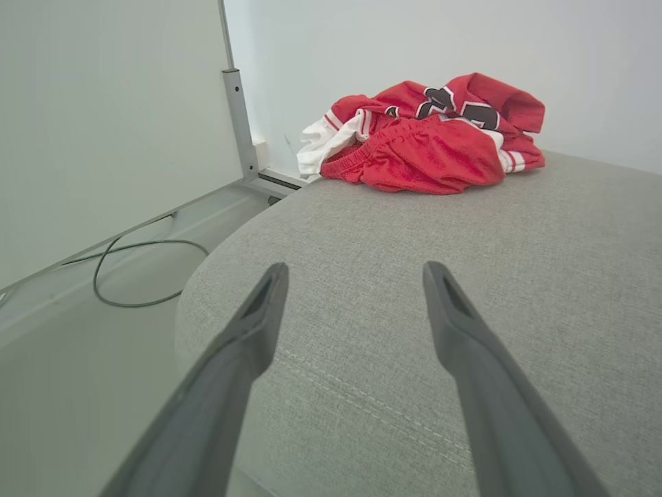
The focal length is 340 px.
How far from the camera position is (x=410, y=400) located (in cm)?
20.1

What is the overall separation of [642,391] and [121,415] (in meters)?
0.638

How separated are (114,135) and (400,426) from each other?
0.794 metres

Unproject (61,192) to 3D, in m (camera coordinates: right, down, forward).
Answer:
(-0.523, -0.108, 0.658)

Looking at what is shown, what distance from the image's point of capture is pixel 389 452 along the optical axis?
19.8cm

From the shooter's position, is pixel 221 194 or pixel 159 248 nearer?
pixel 159 248

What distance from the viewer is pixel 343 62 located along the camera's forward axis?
0.798 m

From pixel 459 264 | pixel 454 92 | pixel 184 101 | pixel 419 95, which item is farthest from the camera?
pixel 184 101

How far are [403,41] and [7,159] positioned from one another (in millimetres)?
773

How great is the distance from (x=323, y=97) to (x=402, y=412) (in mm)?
833

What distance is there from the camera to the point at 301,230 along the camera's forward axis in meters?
0.332

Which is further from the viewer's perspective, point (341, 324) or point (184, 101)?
point (184, 101)

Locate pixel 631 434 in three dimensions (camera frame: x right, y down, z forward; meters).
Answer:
(0.168, 0.104, 0.163)

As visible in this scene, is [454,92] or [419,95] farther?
[419,95]

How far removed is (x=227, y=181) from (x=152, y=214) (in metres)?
0.239

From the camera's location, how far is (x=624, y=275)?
237 millimetres

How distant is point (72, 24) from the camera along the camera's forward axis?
0.605 metres

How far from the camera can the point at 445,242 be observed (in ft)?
0.946

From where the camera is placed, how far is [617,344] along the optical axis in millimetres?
198

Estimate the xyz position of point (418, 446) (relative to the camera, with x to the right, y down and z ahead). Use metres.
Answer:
(0.053, 0.121, 0.191)

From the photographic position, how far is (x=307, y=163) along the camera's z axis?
421 mm

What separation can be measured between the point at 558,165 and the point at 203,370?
474 millimetres

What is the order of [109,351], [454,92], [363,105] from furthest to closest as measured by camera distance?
1. [109,351]
2. [363,105]
3. [454,92]
